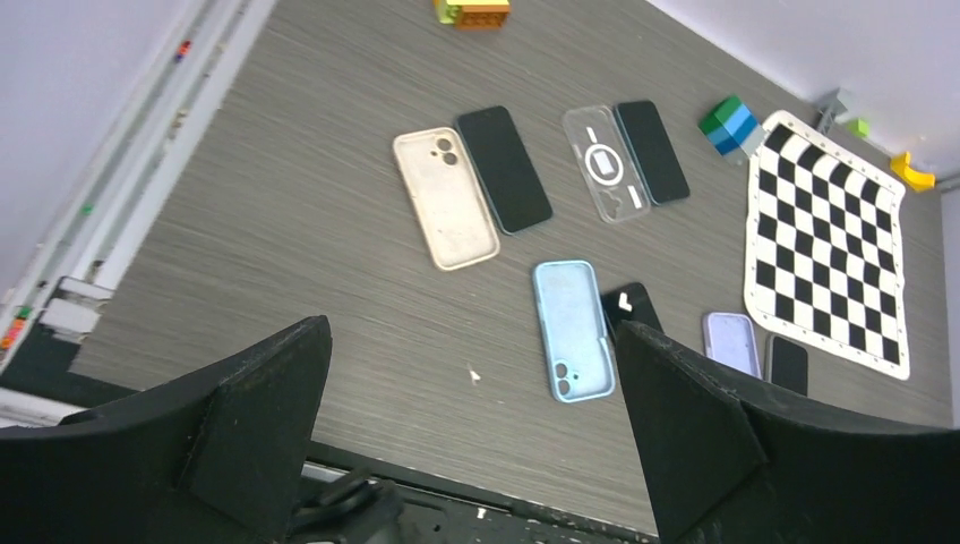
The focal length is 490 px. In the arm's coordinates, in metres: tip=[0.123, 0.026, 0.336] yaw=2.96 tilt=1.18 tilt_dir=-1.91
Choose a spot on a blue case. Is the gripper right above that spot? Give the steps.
Blue case: pixel (565, 278)
Spot straight below the gripper: (344, 385)
Error right in the image ≈ 0.233 m
Error up in the image ≈ 0.122 m
Image right, in the arm's axes = (cos(yaw), sin(yaw)) = (cos(2.96), sin(2.96)) = (-0.984, 0.181)
Image up, in the arm's axes = (-sin(yaw), cos(yaw)) = (-0.181, -0.984)
Move = error right × image right + error up × image up = 0.233 × (-0.984, 0.181) + 0.122 × (-0.181, -0.984) = (-0.251, -0.078) m
Target = tip + move = (0.123, 0.026) + (-0.251, -0.078) = (-0.128, -0.052) m
Length of the move = √((-0.251)² + (-0.078)²) = 0.263 m
Lined up (within 0.02 m)? 0.263 ≥ 0.02, so no
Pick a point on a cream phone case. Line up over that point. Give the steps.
Cream phone case: pixel (445, 189)
Spot straight below the gripper: (344, 385)
Error right in the image ≈ 0.089 m
Error up in the image ≈ 0.204 m
Image right, in the arm's axes = (cos(yaw), sin(yaw)) = (cos(2.96), sin(2.96)) = (-0.984, 0.181)
Image up, in the arm's axes = (-sin(yaw), cos(yaw)) = (-0.181, -0.984)
Move = error right × image right + error up × image up = 0.089 × (-0.984, 0.181) + 0.204 × (-0.181, -0.984) = (-0.124, -0.185) m
Target = tip + move = (0.123, 0.026) + (-0.124, -0.185) = (-0.001, -0.159) m
Length of the move = √((-0.124)² + (-0.185)²) = 0.223 m
Lined up already (within 0.02 m)? 0.223 ≥ 0.02, so no
